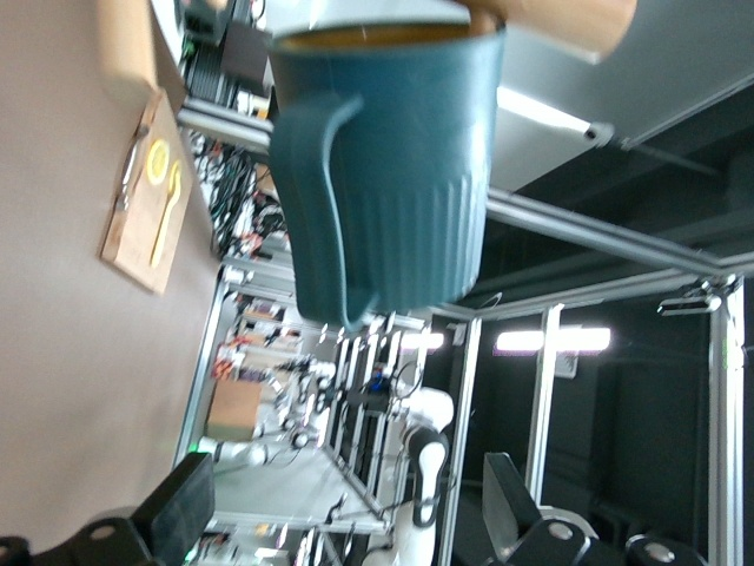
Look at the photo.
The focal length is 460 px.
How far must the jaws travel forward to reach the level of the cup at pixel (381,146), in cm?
0.7 cm more.

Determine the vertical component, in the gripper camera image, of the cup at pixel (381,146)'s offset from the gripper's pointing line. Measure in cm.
You need 11.2 cm up.

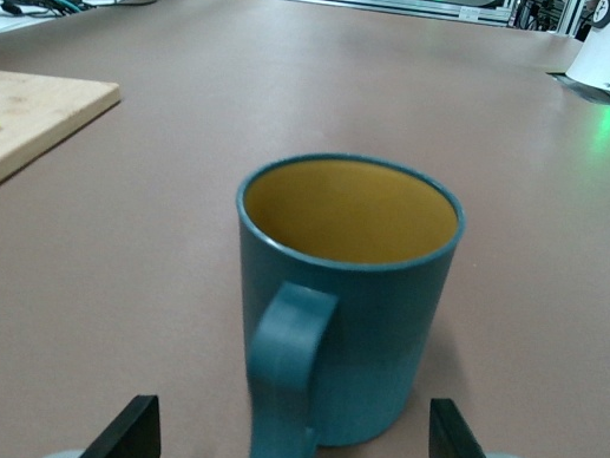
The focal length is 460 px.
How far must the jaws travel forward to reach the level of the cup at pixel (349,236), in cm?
5.1 cm more.

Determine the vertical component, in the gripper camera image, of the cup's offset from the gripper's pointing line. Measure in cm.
You need 5.6 cm up.

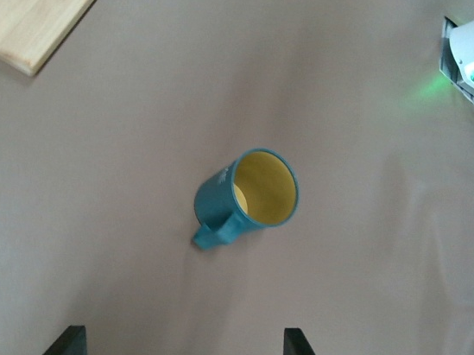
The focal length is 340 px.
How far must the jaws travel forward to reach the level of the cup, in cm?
24.2 cm more.

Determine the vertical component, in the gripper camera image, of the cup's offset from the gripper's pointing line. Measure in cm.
You need 5.5 cm up.

